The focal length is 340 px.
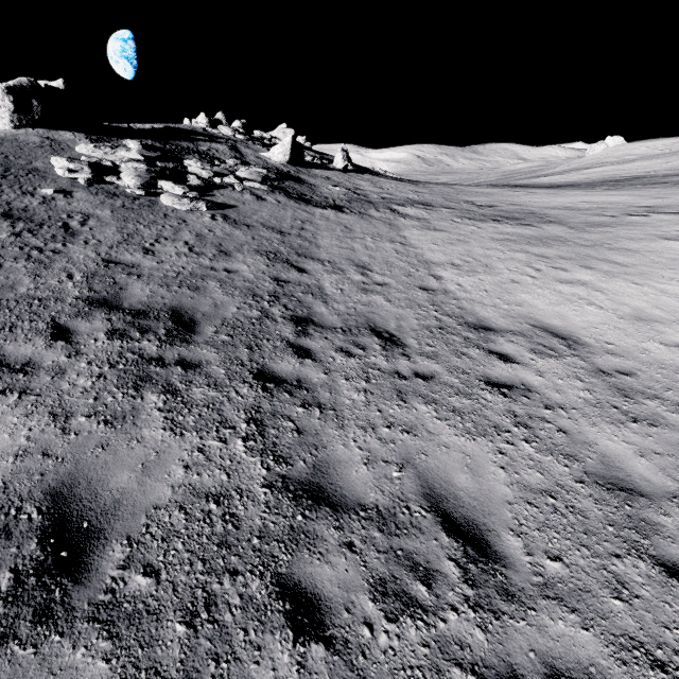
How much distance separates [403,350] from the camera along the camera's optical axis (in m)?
6.96

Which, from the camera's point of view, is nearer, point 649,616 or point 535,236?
point 649,616

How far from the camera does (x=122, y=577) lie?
3.12 m

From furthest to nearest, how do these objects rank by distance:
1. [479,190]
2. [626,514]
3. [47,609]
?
1. [479,190]
2. [626,514]
3. [47,609]

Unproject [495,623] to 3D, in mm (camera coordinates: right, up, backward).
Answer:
(1460, -2648, -3168)

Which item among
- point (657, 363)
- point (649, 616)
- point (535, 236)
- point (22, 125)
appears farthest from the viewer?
point (22, 125)

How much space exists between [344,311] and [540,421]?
4.60 meters

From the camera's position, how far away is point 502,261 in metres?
11.4

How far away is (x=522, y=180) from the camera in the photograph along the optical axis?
5062cm

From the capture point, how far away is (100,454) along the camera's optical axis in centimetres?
413

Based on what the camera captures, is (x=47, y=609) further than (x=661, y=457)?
No

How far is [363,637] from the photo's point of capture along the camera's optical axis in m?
2.99

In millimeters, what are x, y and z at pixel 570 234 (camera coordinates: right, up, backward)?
(9468, 4288, -13930)

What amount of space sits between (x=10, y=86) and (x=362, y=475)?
79.3 ft

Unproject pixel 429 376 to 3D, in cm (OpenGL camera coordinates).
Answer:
(166, -68, -630)

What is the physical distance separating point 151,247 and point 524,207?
1881 cm

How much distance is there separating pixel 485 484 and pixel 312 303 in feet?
17.8

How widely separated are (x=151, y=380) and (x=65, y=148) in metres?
17.3

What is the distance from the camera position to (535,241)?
13.3 m

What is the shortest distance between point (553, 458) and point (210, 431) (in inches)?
192

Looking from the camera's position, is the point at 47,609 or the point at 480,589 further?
the point at 480,589

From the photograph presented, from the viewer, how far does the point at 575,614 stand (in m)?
3.28

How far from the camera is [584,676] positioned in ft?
9.50
